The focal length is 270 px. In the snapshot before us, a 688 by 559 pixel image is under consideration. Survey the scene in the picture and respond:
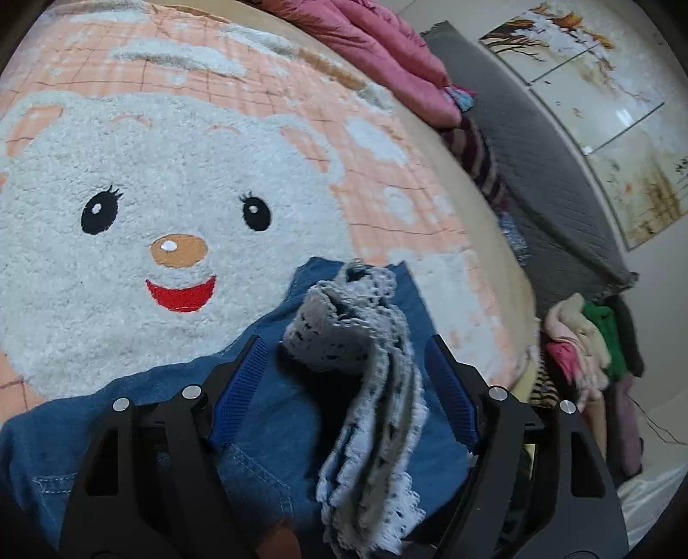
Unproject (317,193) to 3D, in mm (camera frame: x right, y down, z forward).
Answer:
(-24, -76, 240)

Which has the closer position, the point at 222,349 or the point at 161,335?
the point at 161,335

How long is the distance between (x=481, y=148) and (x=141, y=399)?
1254mm

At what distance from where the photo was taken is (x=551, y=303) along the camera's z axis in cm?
100.9

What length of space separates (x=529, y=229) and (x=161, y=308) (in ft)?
4.731

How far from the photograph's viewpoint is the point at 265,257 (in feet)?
0.581

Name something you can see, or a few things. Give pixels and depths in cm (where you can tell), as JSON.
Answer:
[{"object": "pink quilt", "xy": [387, 47]}, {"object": "grey mat", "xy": [551, 172], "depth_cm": 99.5}, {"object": "plush bear-face blanket", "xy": [129, 181], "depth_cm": 12.2}]

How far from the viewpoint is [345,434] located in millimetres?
112

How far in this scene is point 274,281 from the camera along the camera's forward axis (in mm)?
175

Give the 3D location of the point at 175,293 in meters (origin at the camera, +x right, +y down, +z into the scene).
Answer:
(-0.093, 0.011, 0.126)

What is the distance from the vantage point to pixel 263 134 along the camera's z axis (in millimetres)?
221

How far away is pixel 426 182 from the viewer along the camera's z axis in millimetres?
471

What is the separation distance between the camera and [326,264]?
190 mm

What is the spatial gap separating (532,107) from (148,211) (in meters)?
1.801

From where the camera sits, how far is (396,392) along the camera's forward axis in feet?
0.377

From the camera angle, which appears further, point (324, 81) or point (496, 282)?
point (496, 282)

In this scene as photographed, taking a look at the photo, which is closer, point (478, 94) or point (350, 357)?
point (350, 357)

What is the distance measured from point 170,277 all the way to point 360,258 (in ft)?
0.535
